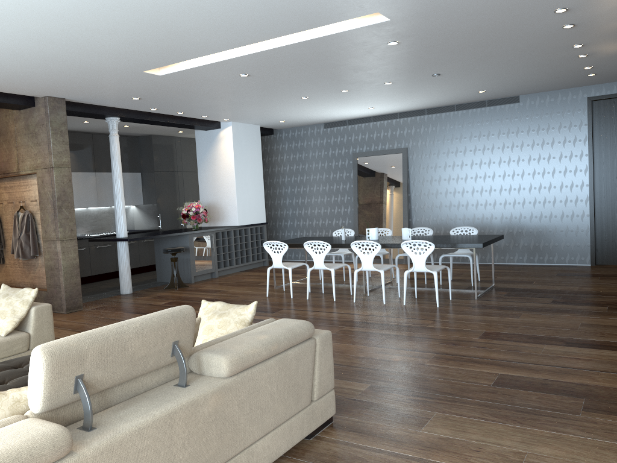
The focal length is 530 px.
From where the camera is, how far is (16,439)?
68.3 inches

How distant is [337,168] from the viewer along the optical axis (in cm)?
1144

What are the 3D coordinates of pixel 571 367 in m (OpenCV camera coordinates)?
(2.03, 1.05, 4.13)

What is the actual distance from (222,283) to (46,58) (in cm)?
487

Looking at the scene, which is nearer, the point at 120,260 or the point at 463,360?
the point at 463,360

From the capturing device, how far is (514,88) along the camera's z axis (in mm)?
8737

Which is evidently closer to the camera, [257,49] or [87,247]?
[257,49]

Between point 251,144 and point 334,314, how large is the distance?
5.60 m

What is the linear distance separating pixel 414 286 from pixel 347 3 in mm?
4707

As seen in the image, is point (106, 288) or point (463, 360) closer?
point (463, 360)

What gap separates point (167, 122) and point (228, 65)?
3.66m

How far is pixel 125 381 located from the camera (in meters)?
2.29

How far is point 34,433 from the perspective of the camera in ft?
5.82

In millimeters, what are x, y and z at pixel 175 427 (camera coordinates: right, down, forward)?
(-554, 812, 2218)

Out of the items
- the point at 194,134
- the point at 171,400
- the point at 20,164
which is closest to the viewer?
the point at 171,400

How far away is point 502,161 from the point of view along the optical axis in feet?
31.7

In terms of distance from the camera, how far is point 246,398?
103 inches

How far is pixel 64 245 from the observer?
7.43 meters

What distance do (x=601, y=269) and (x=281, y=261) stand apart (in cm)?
520

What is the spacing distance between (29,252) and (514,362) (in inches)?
266

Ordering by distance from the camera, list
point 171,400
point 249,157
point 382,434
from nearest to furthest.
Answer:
point 171,400 → point 382,434 → point 249,157

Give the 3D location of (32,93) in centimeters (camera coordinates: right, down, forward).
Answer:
(-363, -182, 703)

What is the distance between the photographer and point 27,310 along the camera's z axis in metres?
4.76
